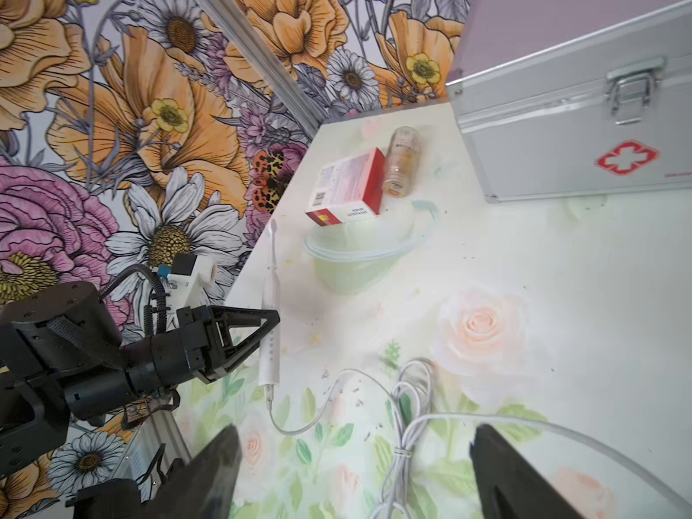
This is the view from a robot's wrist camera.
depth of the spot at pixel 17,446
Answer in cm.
23.9
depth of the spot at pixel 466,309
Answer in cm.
33.0
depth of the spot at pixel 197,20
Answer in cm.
59.9
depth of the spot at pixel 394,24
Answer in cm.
48.5
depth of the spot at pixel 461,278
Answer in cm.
35.0
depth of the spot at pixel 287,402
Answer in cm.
42.8
